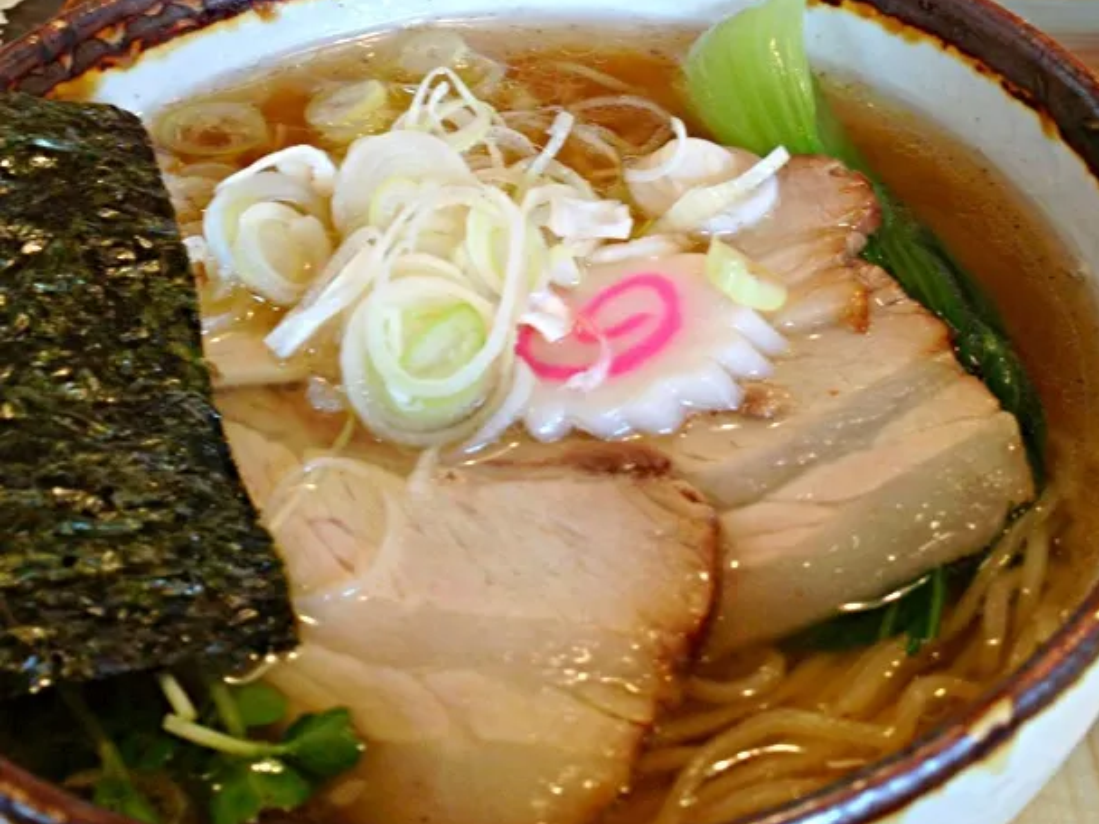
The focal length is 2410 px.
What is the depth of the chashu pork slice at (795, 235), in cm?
38.0
